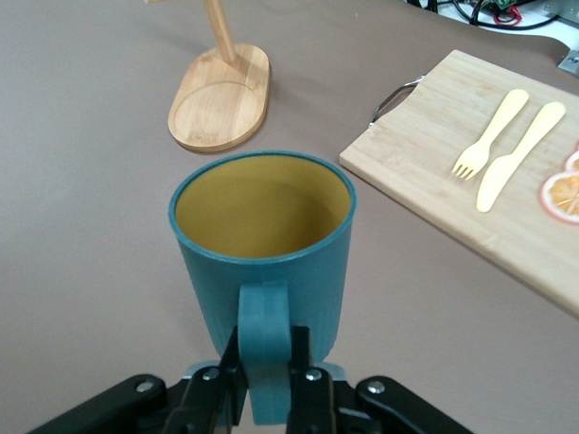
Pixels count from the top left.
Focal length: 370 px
Question: Pixel [421, 21] or pixel [486, 274], farther from camera?
Answer: Between pixel [421, 21] and pixel [486, 274], the greater distance from the camera belongs to pixel [421, 21].

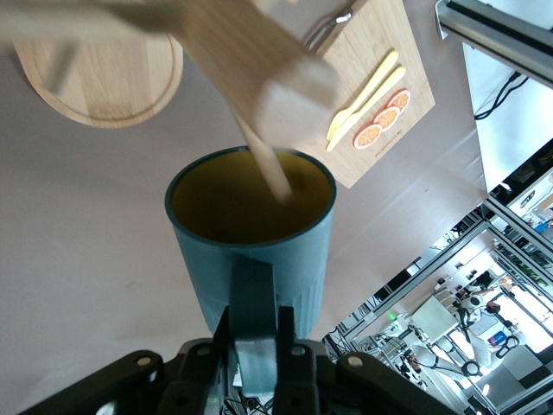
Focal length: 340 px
Question: Pixel [287, 81] or pixel [72, 368], farther from camera?
Answer: Between pixel [287, 81] and pixel [72, 368], the greater distance from the camera belongs to pixel [72, 368].

